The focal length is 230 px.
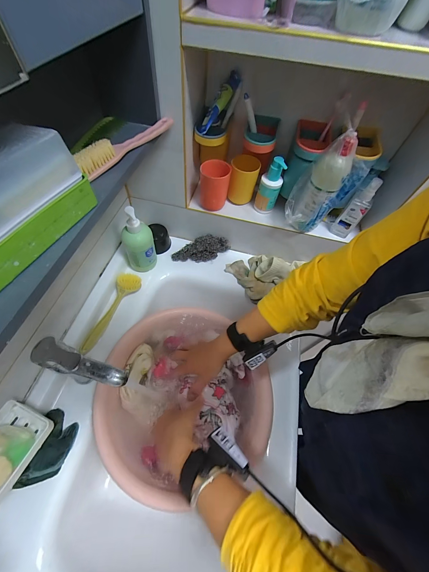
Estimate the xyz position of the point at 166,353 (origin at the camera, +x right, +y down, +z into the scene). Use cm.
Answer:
(-11.3, 15.6, 54.5)

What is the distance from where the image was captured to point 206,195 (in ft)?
1.700

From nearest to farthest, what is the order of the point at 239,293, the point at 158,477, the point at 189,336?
the point at 158,477, the point at 189,336, the point at 239,293

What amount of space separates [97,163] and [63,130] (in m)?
0.203

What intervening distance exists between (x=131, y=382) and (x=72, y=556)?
257 millimetres

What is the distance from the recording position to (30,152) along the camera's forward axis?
0.210 metres

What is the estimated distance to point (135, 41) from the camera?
0.321 metres

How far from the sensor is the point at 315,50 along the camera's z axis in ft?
1.023

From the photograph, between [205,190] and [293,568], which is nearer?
[293,568]

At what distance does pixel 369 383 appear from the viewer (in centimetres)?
21.1

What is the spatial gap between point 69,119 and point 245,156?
0.363 m

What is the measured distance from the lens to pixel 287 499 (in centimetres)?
39.8

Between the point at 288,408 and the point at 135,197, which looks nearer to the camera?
the point at 288,408

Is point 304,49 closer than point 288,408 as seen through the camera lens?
Yes

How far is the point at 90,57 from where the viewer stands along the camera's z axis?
33.6cm

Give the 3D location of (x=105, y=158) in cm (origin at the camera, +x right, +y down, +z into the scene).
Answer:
(-16.1, -18.7, 32.9)

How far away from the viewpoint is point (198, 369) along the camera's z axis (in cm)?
46.9

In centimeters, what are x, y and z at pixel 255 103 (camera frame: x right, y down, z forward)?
(9.4, -42.7, 53.4)

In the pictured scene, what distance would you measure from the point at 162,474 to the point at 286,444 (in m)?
0.232

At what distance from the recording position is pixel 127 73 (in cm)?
37.1

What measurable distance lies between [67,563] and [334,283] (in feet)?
1.906

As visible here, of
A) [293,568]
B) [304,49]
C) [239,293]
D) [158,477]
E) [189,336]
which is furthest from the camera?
[239,293]

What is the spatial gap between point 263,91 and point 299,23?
0.680ft
